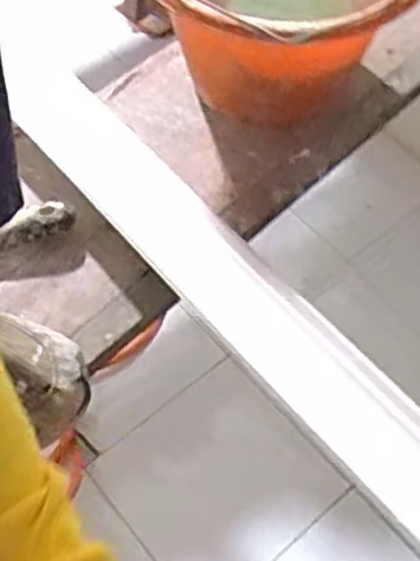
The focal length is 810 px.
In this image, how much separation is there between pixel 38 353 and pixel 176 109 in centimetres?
29.7

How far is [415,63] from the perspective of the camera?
815mm

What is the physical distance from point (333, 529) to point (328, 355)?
47.86 inches

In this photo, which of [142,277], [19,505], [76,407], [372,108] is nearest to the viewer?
[19,505]

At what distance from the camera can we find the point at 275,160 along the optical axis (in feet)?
2.373

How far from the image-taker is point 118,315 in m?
0.645

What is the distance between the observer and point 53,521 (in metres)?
0.376

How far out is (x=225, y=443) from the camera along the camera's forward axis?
1.839 meters

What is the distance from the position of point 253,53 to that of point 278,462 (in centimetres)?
132.8

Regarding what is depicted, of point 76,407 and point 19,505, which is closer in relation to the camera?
point 19,505

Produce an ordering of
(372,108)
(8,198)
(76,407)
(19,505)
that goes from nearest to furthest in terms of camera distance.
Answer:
(19,505) → (8,198) → (76,407) → (372,108)

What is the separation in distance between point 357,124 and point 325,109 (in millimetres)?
34

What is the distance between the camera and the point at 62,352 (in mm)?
585

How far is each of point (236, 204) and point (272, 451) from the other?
1192 mm

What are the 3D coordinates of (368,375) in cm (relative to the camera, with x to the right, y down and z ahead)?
(11.2, 6.7, 57.6)

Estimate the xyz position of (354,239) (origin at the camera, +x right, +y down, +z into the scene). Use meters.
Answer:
(0.382, -0.109, 2.125)

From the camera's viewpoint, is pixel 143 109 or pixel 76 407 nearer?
pixel 76 407

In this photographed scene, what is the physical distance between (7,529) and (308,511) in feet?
4.750

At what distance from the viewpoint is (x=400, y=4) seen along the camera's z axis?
0.610 metres

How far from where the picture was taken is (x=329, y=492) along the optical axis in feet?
5.655

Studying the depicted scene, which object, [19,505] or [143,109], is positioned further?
[143,109]

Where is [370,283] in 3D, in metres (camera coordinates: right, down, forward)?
(0.419, 0.007, 2.099)

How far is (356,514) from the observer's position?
1696 millimetres
